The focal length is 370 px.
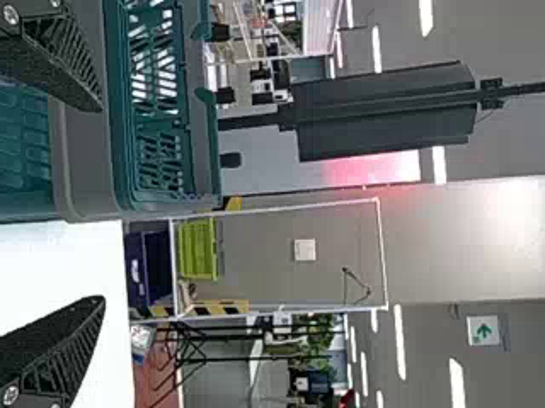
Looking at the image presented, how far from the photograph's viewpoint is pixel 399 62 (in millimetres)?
4928

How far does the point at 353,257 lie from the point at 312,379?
180.87 inches

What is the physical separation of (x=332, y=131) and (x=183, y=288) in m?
1.154

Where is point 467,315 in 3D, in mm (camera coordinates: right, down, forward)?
(1625, 933, 3177)

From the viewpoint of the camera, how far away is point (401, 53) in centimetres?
488.4

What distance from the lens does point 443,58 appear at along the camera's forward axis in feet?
12.131

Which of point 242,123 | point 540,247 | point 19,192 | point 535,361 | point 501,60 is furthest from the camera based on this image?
point 501,60

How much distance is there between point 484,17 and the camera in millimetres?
3000

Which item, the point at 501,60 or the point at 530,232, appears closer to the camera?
the point at 530,232

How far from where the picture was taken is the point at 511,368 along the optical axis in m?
2.682

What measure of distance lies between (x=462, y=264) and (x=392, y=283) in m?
0.401

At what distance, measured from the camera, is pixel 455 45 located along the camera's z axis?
345.3cm

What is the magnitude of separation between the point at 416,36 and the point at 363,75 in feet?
11.141

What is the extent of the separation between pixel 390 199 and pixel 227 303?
1152mm

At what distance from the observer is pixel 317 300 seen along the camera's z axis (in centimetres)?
222.3

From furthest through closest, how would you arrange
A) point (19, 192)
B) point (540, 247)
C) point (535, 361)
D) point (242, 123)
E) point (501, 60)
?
point (501, 60) > point (535, 361) > point (540, 247) > point (242, 123) > point (19, 192)

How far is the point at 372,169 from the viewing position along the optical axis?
2.259 metres

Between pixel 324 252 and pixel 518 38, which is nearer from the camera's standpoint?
pixel 324 252

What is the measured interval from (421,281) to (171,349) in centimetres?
202.6

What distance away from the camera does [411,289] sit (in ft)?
7.175

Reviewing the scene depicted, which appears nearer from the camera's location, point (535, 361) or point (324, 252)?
point (324, 252)

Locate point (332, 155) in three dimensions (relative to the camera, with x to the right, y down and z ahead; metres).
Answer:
(0.257, -0.209, 1.611)

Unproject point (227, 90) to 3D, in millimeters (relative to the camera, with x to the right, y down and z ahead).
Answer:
(-222, -552, 1789)
